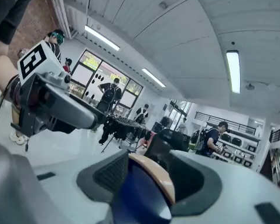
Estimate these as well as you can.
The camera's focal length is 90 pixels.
Query: Depth to the spot at column 110, row 119, please. (Unit: feet) Just the number.
Result: 4.2
Query: Depth to the spot at column 195, row 89, please. (Unit: feet) Just the number.
Result: 9.2
Query: Depth to the spot at column 210, row 86, please. (Unit: feet) Just the number.
Result: 7.0
Query: Depth to the spot at column 144, row 91, please. (Unit: feet) Just the number.
Result: 16.1
Query: Depth to the spot at column 149, row 88, please. (Unit: feet) Just the number.
Result: 16.3
Query: Depth to the spot at column 80, row 64, please. (Unit: feet) Just the number.
Result: 10.7
